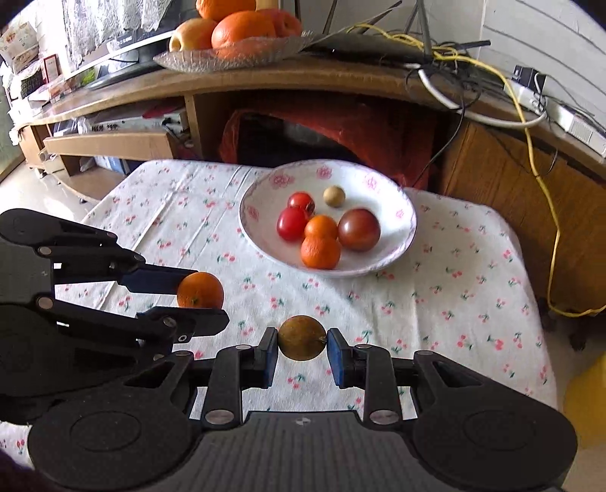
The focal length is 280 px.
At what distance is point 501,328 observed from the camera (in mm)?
217

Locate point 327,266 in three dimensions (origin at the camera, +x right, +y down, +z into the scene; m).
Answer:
(0.020, 0.000, 0.237)

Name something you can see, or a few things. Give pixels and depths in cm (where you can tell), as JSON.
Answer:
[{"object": "brown fruit", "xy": [302, 337], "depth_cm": 13.8}, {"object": "wooden shelf", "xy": [264, 81], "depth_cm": 29.3}, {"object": "pale curtain", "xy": [94, 27]}]

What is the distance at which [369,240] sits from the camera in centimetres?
25.1

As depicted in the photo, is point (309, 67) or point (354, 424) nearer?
point (354, 424)

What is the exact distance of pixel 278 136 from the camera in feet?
1.491

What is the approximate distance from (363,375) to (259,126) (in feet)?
1.451

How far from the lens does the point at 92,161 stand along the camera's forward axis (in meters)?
0.706

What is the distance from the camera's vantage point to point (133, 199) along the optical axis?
0.335 metres

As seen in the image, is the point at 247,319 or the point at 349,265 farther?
the point at 349,265

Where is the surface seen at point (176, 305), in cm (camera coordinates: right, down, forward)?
(-11.7, 3.6, 23.7)

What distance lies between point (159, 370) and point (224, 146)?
42.8 cm

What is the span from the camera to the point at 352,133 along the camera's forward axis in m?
0.374

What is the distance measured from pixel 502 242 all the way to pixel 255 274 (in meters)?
0.298

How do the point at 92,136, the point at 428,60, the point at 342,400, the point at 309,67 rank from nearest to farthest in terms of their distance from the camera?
the point at 342,400 → the point at 309,67 → the point at 428,60 → the point at 92,136

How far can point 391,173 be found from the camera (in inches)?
15.60

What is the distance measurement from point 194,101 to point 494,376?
0.515m

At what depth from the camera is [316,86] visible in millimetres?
294
